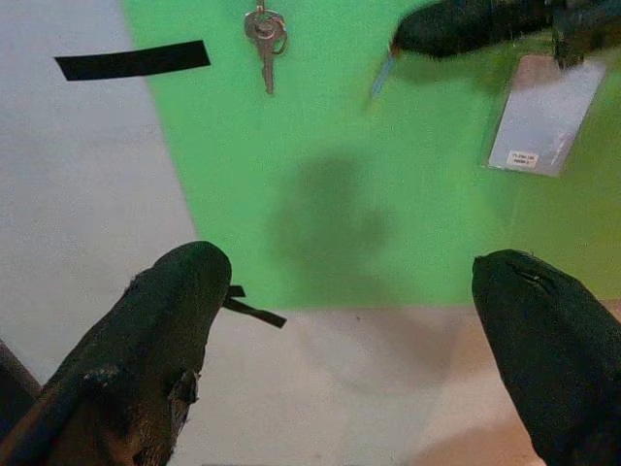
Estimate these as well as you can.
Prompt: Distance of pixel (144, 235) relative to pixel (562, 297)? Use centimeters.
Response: 34.8 centimeters

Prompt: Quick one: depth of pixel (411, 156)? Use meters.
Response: 0.297 meters

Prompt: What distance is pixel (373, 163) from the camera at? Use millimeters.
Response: 303 millimeters

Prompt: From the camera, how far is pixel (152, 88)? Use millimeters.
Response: 277 millimeters

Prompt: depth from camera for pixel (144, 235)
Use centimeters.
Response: 35.6 centimeters

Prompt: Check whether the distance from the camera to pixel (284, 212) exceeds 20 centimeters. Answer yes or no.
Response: yes

